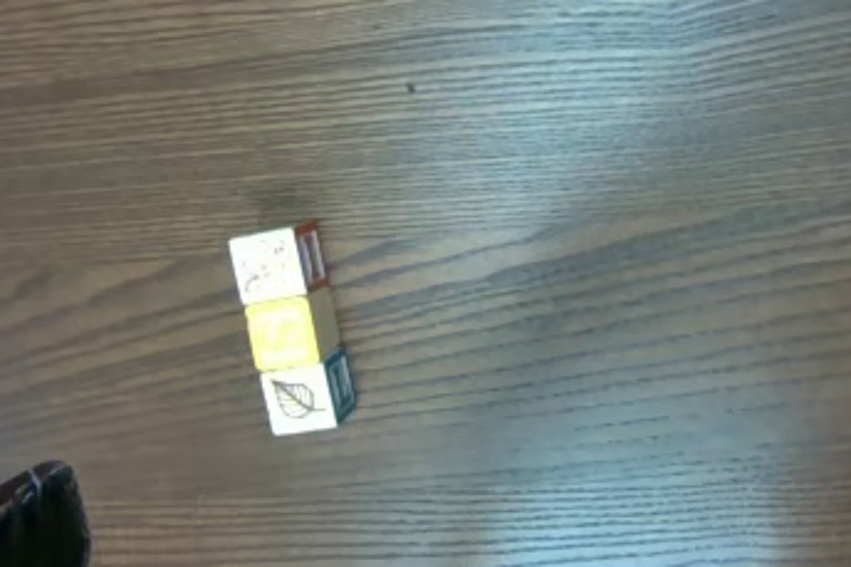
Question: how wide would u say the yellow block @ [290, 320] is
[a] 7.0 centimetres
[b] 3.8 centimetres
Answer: [b]

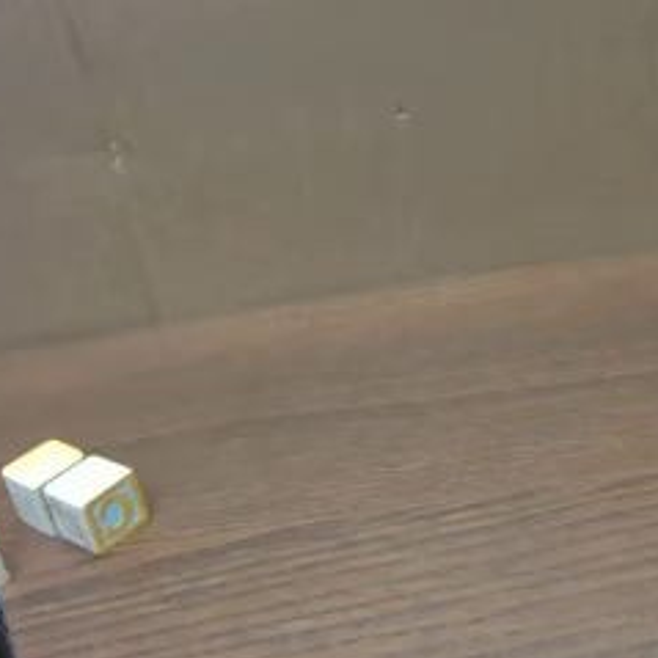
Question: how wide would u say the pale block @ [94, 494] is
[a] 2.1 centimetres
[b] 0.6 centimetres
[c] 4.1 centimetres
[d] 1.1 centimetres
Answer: [c]

